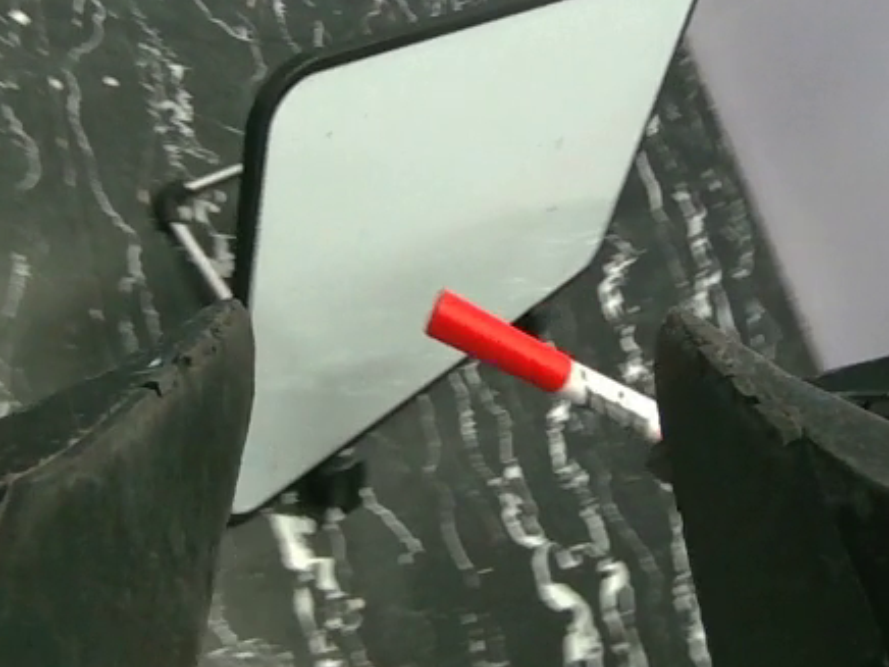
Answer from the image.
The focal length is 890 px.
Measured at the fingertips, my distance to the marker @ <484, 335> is 7.3 cm.
